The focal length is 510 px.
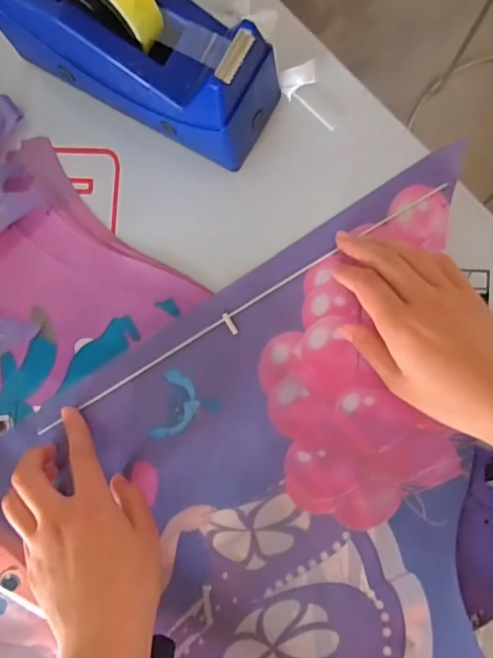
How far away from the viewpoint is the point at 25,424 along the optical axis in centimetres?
39.1

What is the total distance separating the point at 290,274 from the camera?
384mm

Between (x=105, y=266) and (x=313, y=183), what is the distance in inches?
6.82

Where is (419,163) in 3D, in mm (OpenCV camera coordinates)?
(129, -123, 381)

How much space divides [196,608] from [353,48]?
943mm

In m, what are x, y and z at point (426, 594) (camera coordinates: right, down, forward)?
(0.126, 0.185, 0.351)

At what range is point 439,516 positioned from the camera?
35.5 centimetres

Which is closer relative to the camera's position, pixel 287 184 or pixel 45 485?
pixel 45 485

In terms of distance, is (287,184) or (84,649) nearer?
(84,649)

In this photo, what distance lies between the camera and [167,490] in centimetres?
37.5

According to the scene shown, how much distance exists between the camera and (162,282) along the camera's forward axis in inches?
15.39

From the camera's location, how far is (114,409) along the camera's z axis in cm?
38.3

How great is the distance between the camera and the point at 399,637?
0.351 meters

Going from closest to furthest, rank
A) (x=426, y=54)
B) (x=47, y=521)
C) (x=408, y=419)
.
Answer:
(x=47, y=521)
(x=408, y=419)
(x=426, y=54)

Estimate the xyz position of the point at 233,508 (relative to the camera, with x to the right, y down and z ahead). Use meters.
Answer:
(-0.009, 0.132, 0.370)

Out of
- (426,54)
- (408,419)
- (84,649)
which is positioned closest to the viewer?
(84,649)

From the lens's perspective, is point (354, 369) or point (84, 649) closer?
point (84, 649)

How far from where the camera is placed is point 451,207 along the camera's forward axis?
37.6cm

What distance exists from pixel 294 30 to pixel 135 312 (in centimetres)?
24.2

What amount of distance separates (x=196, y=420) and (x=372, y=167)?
232 millimetres

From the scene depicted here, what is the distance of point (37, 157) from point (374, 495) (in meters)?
0.368

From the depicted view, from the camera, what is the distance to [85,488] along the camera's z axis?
33.4cm

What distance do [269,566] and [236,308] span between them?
191 mm
